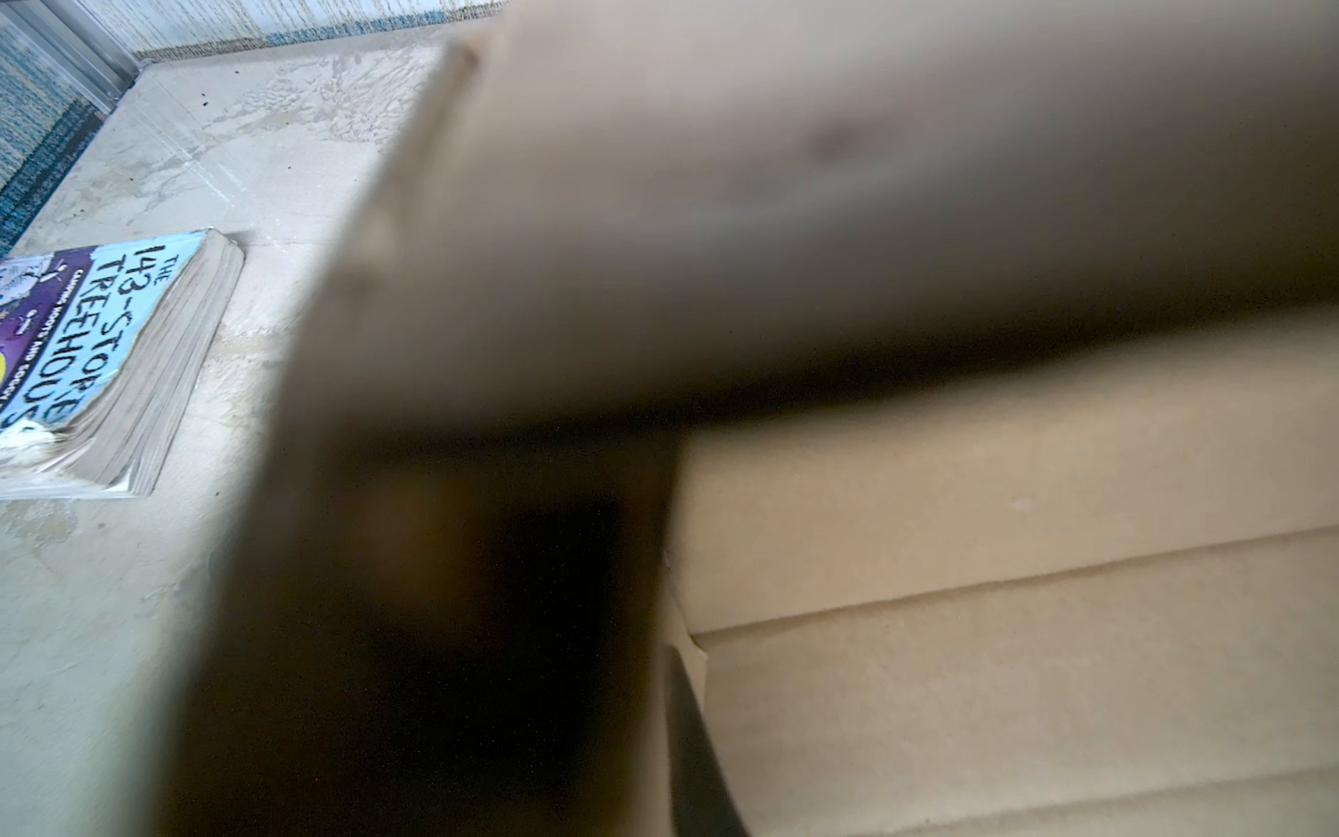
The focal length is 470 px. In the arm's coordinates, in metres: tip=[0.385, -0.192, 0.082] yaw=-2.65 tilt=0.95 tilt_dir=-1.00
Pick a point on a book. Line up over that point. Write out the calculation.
Book: at (109, 312)
Going straight down, the gripper lands at: (662, 671)
Error right in the picture ≈ -0.260 m
Error up in the picture ≈ 0.144 m
Picture right, in the arm's axes = (cos(yaw), sin(yaw)) = (cos(-2.65), sin(-2.65)) = (-0.882, -0.472)
Picture up, in the arm's axes = (-sin(yaw), cos(yaw)) = (0.472, -0.882)
Move = error right × picture right + error up × picture up = -0.260 × (-0.882, -0.472) + 0.144 × (0.472, -0.882) = (0.297, -0.004) m
Target = tip + move = (0.385, -0.192) + (0.297, -0.004) = (0.682, -0.196) m
Distance to move = √(0.297² + (-0.004)²) = 0.297 m
Lined up already (within 0.02 m)? 0.297 ≥ 0.02, so no
